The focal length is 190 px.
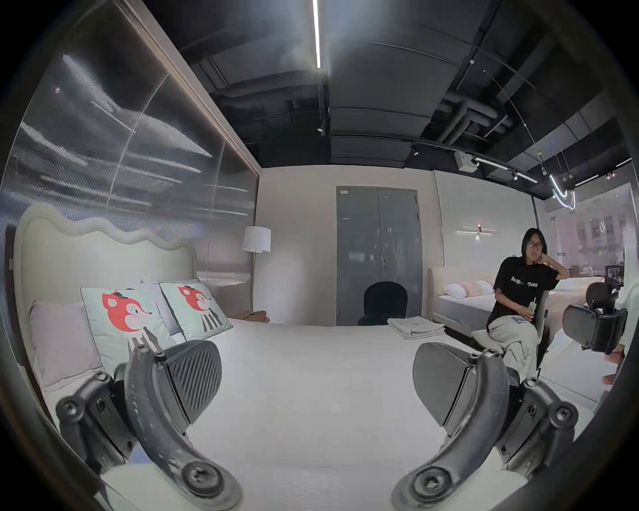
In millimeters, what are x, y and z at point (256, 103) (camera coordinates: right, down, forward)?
(-1059, -2544, 2367)

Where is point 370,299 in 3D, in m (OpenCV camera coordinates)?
(0.553, 0.486, 2.001)

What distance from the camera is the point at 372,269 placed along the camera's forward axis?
9.491ft

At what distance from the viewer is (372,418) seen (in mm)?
383

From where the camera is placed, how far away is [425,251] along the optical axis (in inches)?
112.23

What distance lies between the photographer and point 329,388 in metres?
0.554

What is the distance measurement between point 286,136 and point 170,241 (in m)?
3.026

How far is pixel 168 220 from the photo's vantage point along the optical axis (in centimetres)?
119.7

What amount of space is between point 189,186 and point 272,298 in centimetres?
202.6

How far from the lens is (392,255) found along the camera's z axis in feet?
9.490

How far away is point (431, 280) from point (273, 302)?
8.378 ft

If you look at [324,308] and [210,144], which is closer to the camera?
[210,144]

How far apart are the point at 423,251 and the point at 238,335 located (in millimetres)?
2931

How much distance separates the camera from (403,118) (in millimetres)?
1821

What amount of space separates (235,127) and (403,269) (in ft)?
13.289

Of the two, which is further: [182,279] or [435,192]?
[435,192]

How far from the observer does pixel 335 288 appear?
2.875 meters

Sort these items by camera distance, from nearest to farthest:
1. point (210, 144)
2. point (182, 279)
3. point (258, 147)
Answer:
point (182, 279) → point (210, 144) → point (258, 147)

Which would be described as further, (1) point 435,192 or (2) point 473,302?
(1) point 435,192

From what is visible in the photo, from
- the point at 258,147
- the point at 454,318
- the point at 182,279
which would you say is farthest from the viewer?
the point at 258,147

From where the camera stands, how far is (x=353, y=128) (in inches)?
84.68

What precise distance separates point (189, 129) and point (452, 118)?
3862 millimetres

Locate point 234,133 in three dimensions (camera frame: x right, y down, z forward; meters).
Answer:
(-1.136, -1.628, 2.021)
